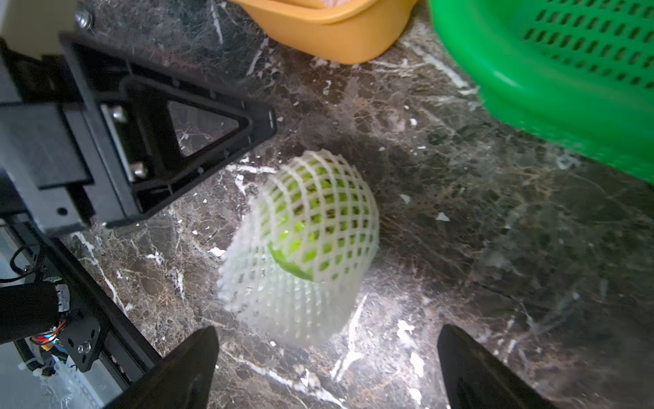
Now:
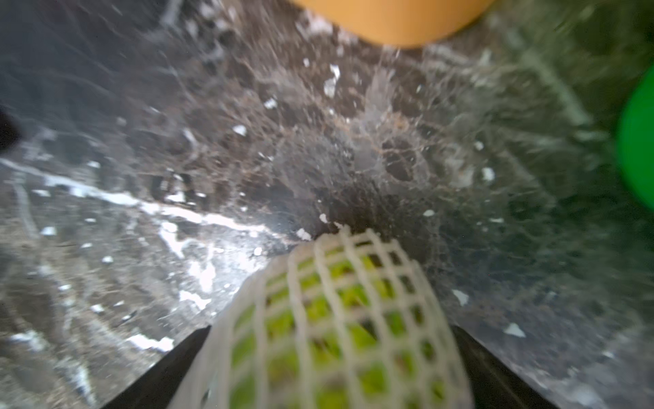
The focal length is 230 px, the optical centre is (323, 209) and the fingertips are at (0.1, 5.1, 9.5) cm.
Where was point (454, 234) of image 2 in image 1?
[397, 159]
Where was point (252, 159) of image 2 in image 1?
[286, 133]
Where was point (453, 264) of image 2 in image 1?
[398, 178]
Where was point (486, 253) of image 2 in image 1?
[417, 168]
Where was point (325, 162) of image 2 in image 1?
[323, 129]
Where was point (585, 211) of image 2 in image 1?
[474, 134]
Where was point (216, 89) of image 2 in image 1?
[269, 101]
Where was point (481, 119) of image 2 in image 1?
[406, 93]
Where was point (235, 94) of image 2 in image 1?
[279, 101]
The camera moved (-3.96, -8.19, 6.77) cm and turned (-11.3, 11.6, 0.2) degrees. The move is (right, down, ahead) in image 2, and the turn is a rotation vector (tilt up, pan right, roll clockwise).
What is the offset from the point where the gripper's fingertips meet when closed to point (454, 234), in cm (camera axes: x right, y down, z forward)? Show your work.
Match in image 1: (397, 159)
Lens distortion: small
With the camera's turn undone = (397, 159) rotated by (11.3, -11.6, -0.2) degrees = (351, 112)
Disparity in y = 112 - 234 = -122 px
Pixels from centre = 112 - 209 = -97 px
Depth = (focal length × move down - pixels from centre × move ahead) / disparity = (230 × (-8.19) - (-97) × 6.77) / (-122) = (-1883.7 - (-656.69)) / (-122) = -1227.01 / (-122) = 10.1 cm
Right of the camera = (x - centre x) × depth / focal length = (454 - 323) × 10.1 / 230 = 5.8 cm
Down from the camera = (y - centre y) × depth / focal length = (234 - 209) × 10.1 / 230 = 1.1 cm
From the fingertips = (right, down, depth) - fingertips = (5.8, 1.1, 10.1) - (0.1, 5.1, 9.5) = (5.7, -4.0, 0.6) cm
Between the fingers? no
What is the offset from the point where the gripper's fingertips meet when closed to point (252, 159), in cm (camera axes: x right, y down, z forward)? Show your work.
Match in image 1: (286, 133)
Lens distortion: small
With the camera's turn undone = (286, 133) rotated by (11.3, -11.6, -0.2) degrees = (229, 72)
Disparity in y = 72 - 159 = -87 px
Pixels from centre = 72 - 209 = -137 px
Depth = (focal length × move down - pixels from centre × move ahead) / disparity = (230 × (-8.19) - (-137) × 6.77) / (-87) = (-1883.7 - (-927.49)) / (-87) = -956.21 / (-87) = 11.0 cm
Right of the camera = (x - centre x) × depth / focal length = (252 - 323) × 11.0 / 230 = -3.4 cm
Down from the camera = (y - centre y) × depth / focal length = (159 - 209) × 11.0 / 230 = -2.4 cm
From the fingertips = (right, down, depth) - fingertips = (-3.4, -2.4, 11.0) - (0.1, 5.1, 9.5) = (-3.5, -7.5, 1.5) cm
Between the fingers? no
